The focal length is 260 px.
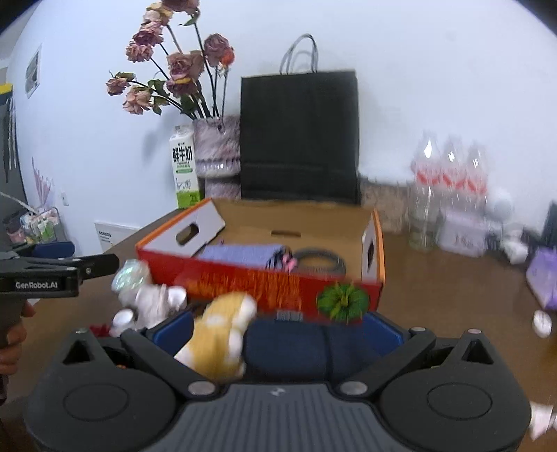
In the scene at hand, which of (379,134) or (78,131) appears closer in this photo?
(379,134)

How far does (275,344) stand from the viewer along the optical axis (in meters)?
0.218

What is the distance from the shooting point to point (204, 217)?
0.494 meters

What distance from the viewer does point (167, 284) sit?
13.78 inches

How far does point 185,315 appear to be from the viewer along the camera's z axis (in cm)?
11.8

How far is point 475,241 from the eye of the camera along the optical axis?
1.362ft

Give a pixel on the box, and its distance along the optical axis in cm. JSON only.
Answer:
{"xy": [264, 278], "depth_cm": 28.7}

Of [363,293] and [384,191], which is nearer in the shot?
[363,293]

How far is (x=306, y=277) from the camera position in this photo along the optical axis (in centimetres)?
27.2

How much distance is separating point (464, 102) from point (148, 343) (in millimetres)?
675

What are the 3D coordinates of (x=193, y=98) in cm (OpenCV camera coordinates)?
(-19.8, -34.9, 49.4)

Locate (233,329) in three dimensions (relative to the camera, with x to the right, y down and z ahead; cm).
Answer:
(-4.2, 7.1, 22.7)

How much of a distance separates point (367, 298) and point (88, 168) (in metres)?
1.327

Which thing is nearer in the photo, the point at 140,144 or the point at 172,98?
the point at 172,98

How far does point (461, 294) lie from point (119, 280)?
50.3cm

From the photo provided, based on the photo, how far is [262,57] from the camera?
1.706 ft

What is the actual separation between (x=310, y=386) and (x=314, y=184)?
1.655 feet

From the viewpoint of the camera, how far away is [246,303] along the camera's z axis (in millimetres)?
262
